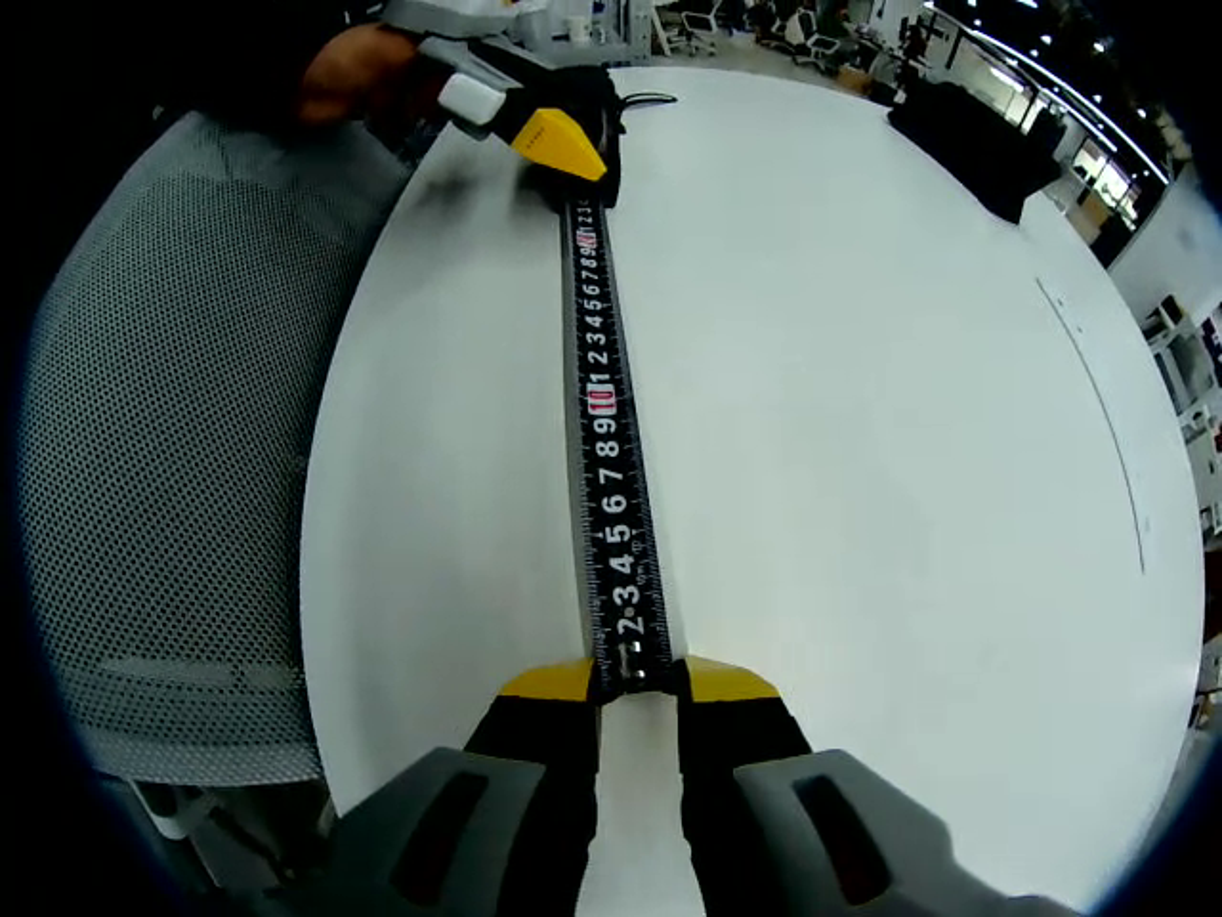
### Quick check: width of the tape measure, in cm?
2.3 cm

### I'd like the distance from the camera to the tape measure. I need it in cm.
12.2 cm

